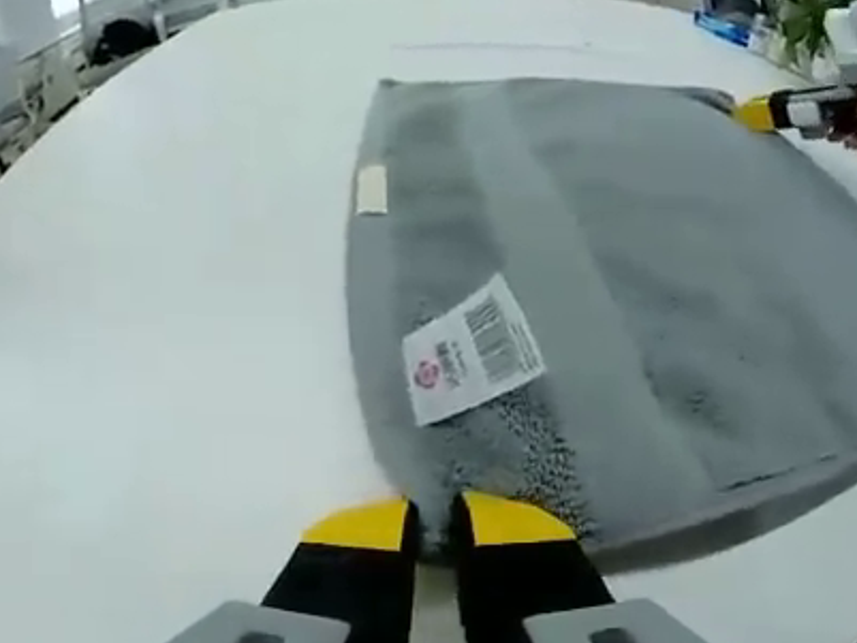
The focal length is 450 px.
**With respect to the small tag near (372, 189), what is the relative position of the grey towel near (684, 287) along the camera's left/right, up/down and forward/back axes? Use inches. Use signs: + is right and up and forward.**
[5.6, -2.1, -2.4]

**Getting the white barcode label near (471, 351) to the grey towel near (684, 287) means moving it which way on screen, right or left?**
right

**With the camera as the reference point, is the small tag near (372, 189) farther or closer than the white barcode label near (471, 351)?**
farther

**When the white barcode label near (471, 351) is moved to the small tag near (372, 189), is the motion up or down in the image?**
up

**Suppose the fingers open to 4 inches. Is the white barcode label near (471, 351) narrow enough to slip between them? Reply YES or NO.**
YES.

